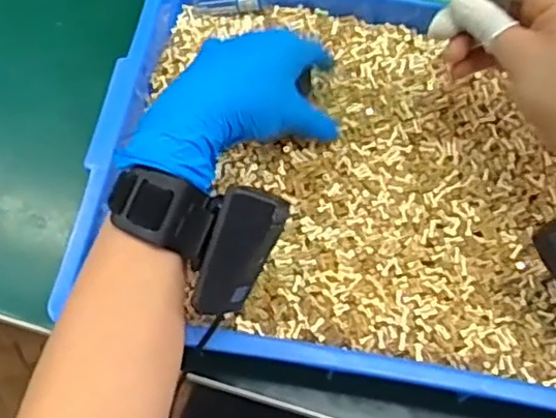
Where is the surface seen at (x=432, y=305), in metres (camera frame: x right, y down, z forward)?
(0.094, 0.059, 0.408)

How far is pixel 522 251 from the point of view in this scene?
1.370 ft

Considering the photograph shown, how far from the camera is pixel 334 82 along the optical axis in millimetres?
483

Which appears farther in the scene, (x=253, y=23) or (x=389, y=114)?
(x=253, y=23)

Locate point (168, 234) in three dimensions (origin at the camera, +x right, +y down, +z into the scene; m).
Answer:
(-0.057, 0.013, 0.340)

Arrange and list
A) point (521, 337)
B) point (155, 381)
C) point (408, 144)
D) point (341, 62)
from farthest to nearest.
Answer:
point (341, 62)
point (408, 144)
point (521, 337)
point (155, 381)

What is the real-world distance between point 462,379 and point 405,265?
7.6 centimetres

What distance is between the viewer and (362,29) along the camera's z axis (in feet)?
1.650

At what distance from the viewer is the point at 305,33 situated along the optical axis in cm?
49.6

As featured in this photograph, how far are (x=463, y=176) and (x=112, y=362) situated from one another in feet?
0.836

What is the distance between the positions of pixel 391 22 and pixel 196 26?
0.495 ft

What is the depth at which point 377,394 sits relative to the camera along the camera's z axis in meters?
0.413

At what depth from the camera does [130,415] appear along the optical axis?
33.8 cm

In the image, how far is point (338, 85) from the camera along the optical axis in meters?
0.482

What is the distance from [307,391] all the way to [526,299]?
145 mm

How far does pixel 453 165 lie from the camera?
448 millimetres

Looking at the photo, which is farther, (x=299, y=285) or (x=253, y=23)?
(x=253, y=23)

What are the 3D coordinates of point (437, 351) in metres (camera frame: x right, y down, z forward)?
(0.095, 0.085, 0.400)

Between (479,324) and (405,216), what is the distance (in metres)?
0.079

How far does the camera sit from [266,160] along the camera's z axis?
433 mm

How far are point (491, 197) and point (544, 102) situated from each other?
0.083 m

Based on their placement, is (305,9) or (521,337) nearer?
(521,337)

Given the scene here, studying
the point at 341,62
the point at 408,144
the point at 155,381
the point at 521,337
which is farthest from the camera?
the point at 341,62
